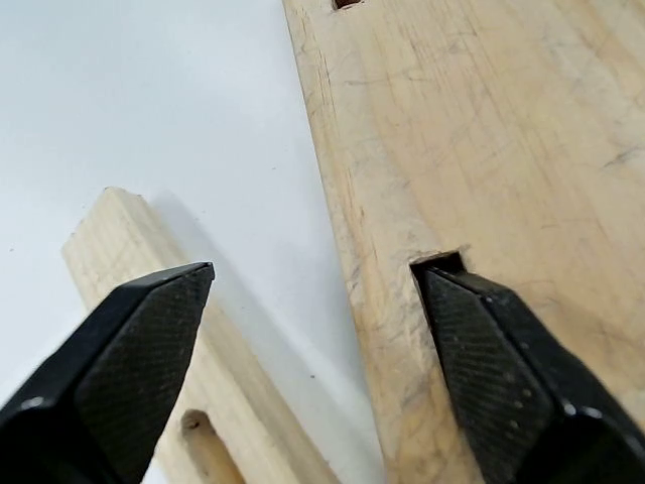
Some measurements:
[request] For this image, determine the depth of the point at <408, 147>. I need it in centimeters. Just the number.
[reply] 10.6
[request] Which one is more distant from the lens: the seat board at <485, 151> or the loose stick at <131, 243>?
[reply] loose stick
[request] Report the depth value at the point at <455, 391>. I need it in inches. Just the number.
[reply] 3.0
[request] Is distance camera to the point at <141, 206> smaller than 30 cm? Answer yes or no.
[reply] yes
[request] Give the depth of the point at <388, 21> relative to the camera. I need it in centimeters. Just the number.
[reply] 12.1
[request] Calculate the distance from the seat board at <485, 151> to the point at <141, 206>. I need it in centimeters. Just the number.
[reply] 14.1
